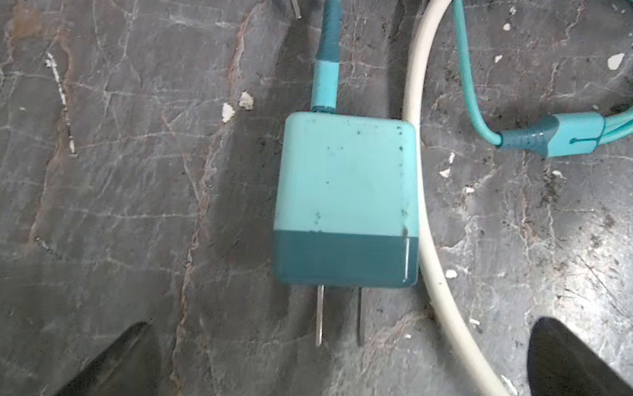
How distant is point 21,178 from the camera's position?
142 millimetres

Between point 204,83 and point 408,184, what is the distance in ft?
0.252

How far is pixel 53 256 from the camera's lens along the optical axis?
142mm

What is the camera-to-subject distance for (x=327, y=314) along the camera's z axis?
0.147m

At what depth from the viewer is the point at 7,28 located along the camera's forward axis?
0.469 feet

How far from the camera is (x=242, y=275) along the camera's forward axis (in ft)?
0.478

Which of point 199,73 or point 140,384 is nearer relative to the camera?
point 140,384

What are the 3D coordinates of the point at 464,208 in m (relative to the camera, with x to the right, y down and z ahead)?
(0.053, 0.003, 0.151)

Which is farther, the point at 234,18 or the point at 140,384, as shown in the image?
the point at 234,18

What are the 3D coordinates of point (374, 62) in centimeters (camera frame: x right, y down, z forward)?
(2.2, -4.7, 15.1)

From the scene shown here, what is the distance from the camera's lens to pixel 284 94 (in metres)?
0.148

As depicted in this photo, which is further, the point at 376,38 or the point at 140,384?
the point at 376,38

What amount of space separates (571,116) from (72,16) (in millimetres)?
176

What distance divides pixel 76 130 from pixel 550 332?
144 mm

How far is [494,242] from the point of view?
151 mm

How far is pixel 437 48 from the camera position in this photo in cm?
15.3

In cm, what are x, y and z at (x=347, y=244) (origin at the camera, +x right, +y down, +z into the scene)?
(0.9, 1.1, 12.3)

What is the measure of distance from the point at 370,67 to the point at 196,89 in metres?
0.062

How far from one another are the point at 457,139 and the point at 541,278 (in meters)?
0.053

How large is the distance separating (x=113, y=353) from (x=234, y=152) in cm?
6.9

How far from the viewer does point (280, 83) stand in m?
0.148
